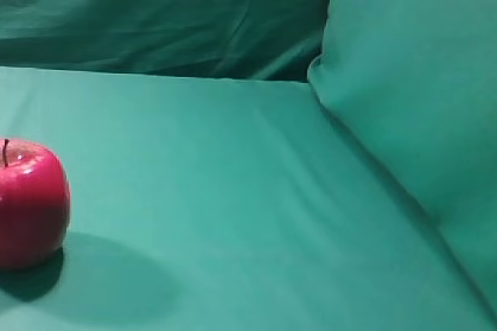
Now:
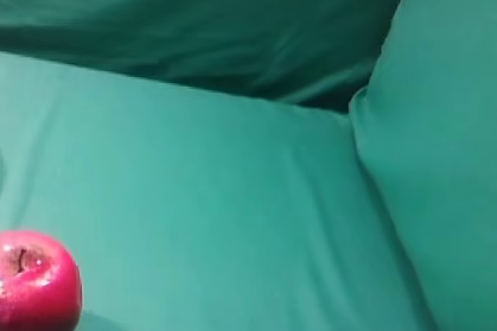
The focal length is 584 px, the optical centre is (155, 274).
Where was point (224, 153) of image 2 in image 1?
[195, 114]
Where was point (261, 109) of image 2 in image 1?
[225, 83]
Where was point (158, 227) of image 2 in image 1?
[139, 168]
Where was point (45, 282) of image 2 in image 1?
[31, 168]
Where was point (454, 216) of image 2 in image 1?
[418, 101]
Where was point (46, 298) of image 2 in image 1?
[33, 182]
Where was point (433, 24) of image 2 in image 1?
out of view
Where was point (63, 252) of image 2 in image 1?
[46, 150]
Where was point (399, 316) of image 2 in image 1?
[384, 212]
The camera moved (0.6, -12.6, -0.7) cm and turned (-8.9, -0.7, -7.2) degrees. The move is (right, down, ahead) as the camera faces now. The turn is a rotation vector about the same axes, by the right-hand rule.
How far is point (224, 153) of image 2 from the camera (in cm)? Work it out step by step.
Same point in image 1: (195, 114)
Lens distortion: small
With the camera's turn undone = (195, 114) rotated by (8.9, 0.7, 7.2) degrees = (231, 19)
Shift in y = 19 - 153 = -134 px
Pixels from centre = 19 - 274 = -255 px
Depth = (focal length * move down - pixels from centre * move ahead) / shift = (584 * (-12.6) - (-255) * (-0.7)) / (-134) = (-7358.4 - 178.5) / (-134) = -7536.9 / (-134) = 56.2 cm
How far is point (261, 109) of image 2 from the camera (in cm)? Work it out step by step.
Same point in image 1: (225, 83)
Lens distortion: small
With the camera's turn undone = (225, 83) rotated by (8.9, 0.7, 7.2) degrees = (268, -12)
Shift in y = -12 - 109 = -121 px
Pixels from centre = -12 - 274 = -286 px
Depth = (focal length * move down - pixels from centre * move ahead) / shift = (584 * (-12.6) - (-286) * (-0.7)) / (-121) = (-7358.4 - 200.2) / (-121) = -7558.6 / (-121) = 62.5 cm
